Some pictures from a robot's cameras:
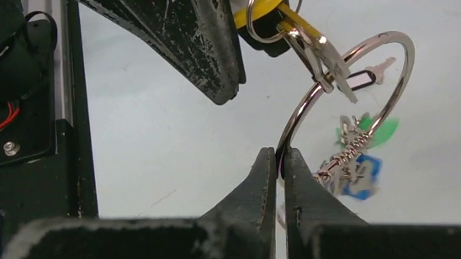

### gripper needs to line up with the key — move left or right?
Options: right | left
right

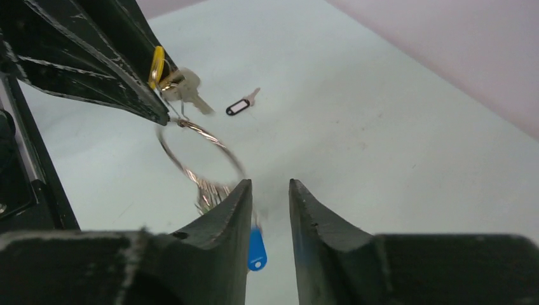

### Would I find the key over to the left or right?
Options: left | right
left

